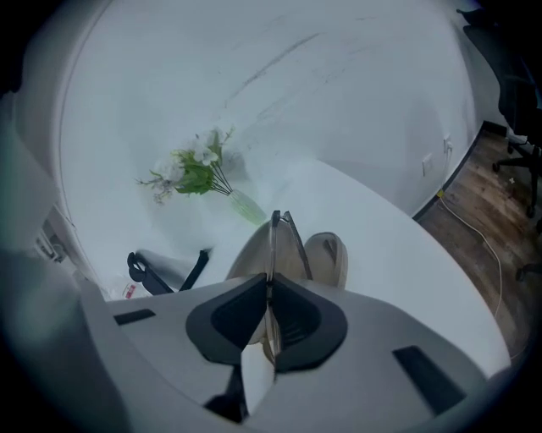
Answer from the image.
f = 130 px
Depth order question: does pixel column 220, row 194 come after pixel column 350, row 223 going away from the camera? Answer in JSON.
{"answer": true}
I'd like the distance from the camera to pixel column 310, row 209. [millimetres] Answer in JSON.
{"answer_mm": 273}
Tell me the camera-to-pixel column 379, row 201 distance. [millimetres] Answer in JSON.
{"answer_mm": 160}
